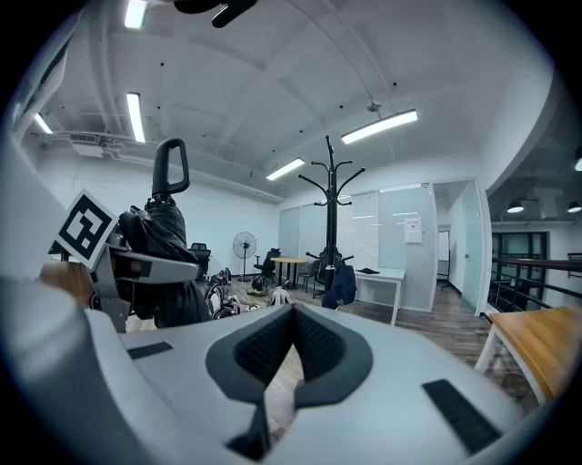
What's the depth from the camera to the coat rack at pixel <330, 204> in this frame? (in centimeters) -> 78
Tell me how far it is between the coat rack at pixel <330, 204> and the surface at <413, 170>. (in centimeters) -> 291
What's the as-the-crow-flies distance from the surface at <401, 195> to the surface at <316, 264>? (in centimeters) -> 247
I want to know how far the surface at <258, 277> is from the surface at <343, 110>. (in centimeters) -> 390
